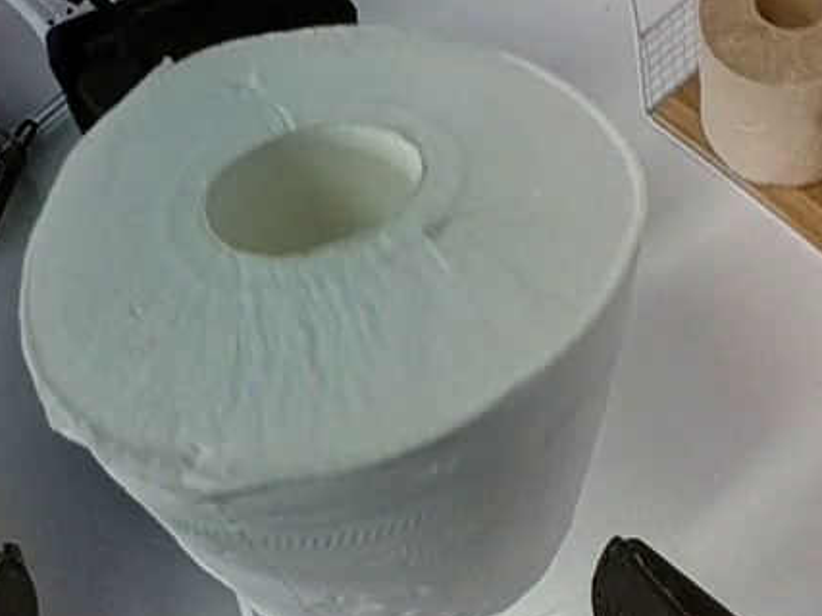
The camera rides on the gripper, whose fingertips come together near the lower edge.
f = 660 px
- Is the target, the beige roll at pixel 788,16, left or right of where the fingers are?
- right
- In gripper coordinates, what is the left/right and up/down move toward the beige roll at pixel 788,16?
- right: 274 millimetres; up: 82 millimetres
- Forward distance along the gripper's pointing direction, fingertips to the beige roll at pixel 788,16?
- 262 millimetres
